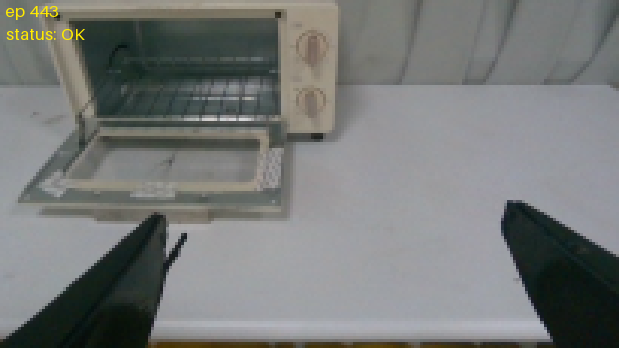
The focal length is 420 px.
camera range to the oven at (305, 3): 49 cm
